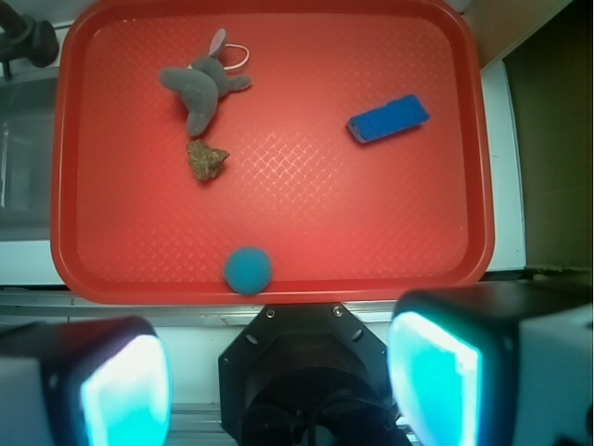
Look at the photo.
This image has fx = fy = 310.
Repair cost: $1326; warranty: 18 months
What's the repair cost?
The repair cost is $1326.
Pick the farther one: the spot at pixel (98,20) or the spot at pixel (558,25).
The spot at pixel (98,20).
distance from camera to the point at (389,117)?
Roughly 28.1 cm.
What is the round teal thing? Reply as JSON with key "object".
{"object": "ball"}
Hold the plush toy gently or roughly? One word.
Gently
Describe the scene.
A red tray seen from above holds a grey plush toy, a small brown lump, a blue block and a teal ball. Part of a sink with a dark tap is at the left. The gripper's glowing fingertips show at the bottom.
